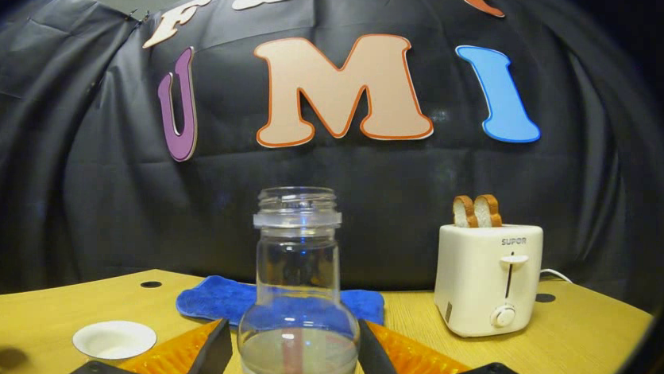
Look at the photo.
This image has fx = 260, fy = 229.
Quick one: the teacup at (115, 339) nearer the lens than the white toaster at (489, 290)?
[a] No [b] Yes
[b] Yes

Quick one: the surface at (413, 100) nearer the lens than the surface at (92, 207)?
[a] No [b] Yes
[b] Yes

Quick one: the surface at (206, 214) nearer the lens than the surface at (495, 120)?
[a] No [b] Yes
[a] No

